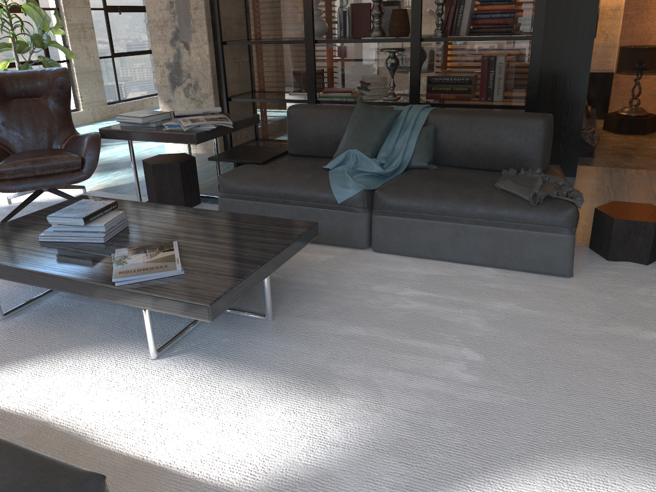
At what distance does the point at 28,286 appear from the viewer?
9.35ft

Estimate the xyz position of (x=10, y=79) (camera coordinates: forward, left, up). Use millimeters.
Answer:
(4083, 2281, 1199)

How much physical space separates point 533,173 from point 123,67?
23.0ft

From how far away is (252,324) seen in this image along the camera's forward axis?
2423mm

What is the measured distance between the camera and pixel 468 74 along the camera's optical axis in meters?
4.89

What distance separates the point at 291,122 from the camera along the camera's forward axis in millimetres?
3736

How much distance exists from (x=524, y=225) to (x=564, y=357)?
823mm

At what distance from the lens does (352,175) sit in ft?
10.5

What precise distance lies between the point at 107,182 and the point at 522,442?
4.04 m

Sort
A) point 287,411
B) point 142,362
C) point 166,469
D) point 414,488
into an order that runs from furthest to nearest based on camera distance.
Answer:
point 142,362
point 287,411
point 166,469
point 414,488

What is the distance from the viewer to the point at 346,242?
3.19 metres

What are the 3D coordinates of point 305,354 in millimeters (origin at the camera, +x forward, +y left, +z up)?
(2202, 86, -421)

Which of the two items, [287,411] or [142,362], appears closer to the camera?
[287,411]

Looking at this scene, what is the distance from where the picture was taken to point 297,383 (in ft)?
6.69

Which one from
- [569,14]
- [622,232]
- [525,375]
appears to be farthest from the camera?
[569,14]

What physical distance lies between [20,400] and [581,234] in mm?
2934

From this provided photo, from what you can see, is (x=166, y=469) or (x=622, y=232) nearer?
(x=166, y=469)

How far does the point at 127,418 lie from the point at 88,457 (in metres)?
0.19

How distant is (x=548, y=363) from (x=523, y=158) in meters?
1.44

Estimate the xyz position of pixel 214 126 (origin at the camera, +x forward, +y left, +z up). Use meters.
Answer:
(3.66, 0.73, 0.77)

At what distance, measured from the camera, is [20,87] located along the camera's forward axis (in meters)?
4.11

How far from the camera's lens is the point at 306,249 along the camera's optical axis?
323 cm
